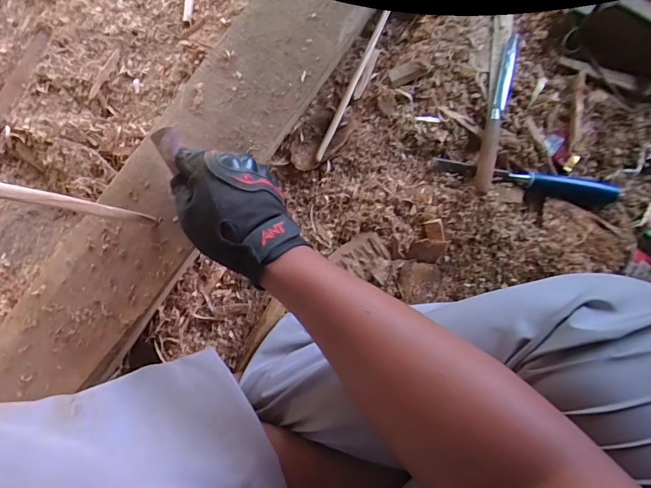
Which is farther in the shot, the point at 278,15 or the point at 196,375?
the point at 278,15

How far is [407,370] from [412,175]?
12.52 inches

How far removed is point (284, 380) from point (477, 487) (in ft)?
0.680

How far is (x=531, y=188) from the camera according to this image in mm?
551

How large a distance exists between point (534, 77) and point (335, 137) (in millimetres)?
273

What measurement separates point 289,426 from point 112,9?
0.581 m

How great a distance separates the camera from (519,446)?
10.07 inches

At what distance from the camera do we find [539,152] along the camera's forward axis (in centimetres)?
55.7

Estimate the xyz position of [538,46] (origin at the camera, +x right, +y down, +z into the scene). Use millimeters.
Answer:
(277, -260, 572)

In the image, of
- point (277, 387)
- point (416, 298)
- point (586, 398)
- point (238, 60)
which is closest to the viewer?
point (586, 398)

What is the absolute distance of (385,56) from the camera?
0.560m

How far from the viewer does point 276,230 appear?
34.0cm

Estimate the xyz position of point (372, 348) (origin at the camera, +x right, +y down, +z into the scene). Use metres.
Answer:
(0.032, 0.074, 0.295)

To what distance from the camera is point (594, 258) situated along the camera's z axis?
1.771 ft

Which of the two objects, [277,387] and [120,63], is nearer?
[277,387]

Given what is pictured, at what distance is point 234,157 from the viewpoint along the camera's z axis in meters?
0.365

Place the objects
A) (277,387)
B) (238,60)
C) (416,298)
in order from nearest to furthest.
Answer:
1. (277,387)
2. (238,60)
3. (416,298)

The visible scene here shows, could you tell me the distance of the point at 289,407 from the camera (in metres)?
0.401

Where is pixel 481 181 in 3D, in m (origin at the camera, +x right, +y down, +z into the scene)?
(0.191, -0.078, 0.535)

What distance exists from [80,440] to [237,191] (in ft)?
0.752

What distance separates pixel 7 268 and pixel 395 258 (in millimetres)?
487

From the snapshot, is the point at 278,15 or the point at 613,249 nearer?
the point at 278,15

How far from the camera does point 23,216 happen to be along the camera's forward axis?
1.669ft
